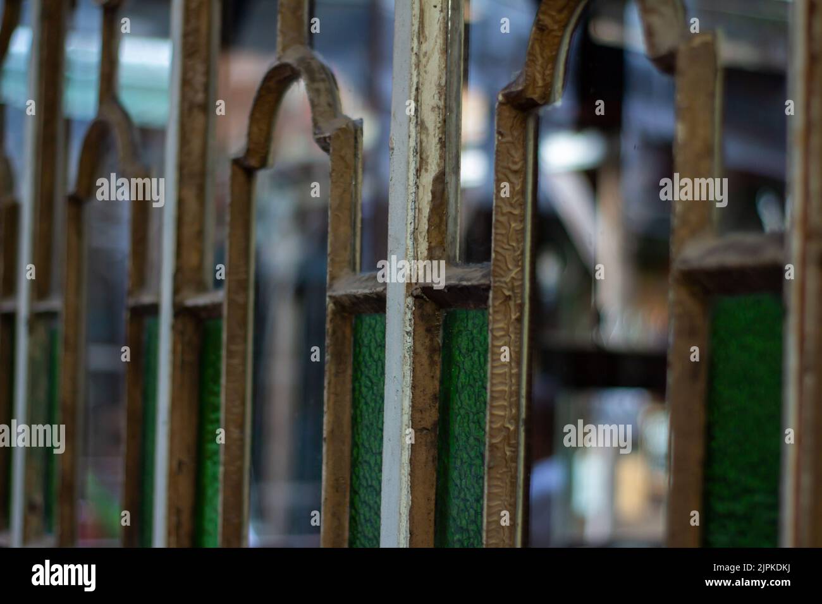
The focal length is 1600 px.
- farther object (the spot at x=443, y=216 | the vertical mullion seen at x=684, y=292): the spot at x=443, y=216
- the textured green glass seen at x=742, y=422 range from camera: 1.26 m
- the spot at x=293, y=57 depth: 1.81 m
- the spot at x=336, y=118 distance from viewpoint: 1.74 m
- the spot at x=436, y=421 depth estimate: 1.59 m
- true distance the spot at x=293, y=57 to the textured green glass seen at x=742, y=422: 0.77 m
